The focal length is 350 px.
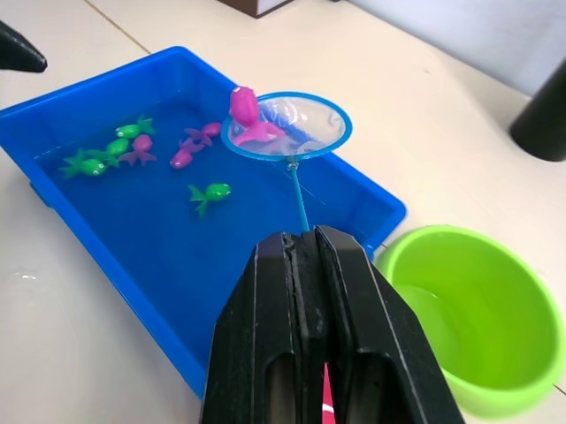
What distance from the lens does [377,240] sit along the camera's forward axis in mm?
241

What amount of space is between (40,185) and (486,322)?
33.8 cm

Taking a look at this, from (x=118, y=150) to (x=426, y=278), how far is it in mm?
300

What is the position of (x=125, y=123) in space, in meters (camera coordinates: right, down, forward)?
(-0.162, -0.088, 0.353)

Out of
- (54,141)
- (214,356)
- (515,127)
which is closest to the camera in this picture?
(214,356)

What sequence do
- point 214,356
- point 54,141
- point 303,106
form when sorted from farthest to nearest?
point 54,141, point 303,106, point 214,356

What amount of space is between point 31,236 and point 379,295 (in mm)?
319

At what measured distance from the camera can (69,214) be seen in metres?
0.237

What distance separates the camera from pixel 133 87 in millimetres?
340

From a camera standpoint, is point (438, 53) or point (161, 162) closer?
point (161, 162)

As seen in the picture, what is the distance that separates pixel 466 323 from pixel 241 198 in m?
0.211

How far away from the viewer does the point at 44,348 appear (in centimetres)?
24.3

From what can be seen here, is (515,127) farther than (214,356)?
Yes

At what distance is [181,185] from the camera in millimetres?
324

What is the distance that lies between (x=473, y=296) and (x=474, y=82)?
402 millimetres

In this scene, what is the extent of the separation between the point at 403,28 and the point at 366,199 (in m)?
0.479

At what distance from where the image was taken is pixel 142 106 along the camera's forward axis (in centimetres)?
36.0

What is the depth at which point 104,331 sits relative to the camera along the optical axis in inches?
9.92

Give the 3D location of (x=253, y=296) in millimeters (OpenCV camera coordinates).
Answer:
(-6, 16, 64)

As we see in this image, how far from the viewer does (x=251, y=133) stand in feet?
0.710

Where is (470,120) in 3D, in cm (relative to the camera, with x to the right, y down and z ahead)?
(25.4, -12.0, 46.8)

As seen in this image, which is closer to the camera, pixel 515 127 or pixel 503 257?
pixel 503 257

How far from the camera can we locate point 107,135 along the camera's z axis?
1.133 feet
